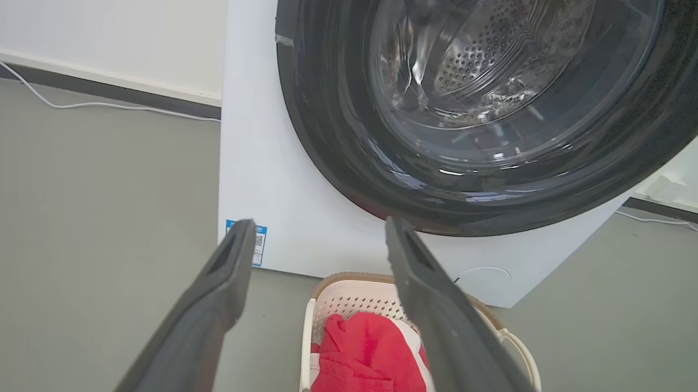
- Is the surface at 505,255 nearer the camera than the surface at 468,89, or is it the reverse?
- The surface at 468,89
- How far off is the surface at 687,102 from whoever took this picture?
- About 344 mm
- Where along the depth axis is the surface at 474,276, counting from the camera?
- About 605 mm
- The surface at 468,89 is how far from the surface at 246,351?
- About 481 mm
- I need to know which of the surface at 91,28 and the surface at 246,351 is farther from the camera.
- The surface at 91,28
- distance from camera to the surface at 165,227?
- About 617 mm
